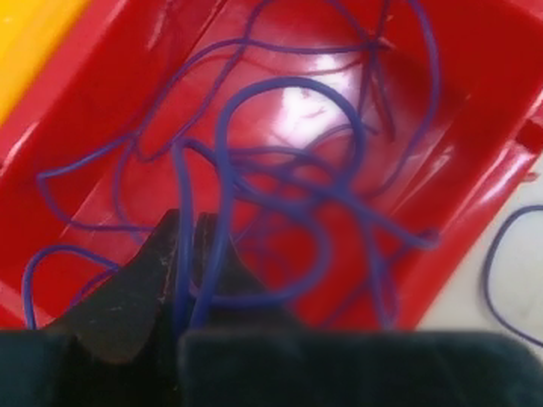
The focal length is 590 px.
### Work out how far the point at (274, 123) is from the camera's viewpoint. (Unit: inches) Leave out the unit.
8.9

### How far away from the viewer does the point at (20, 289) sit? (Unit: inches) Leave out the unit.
7.9

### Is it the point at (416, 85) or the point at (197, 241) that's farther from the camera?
point at (416, 85)

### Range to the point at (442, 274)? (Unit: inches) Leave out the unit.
6.1

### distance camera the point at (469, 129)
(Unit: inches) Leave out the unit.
8.5

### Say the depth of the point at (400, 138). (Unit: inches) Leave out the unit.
8.9

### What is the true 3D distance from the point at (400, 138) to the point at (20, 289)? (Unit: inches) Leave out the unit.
5.8

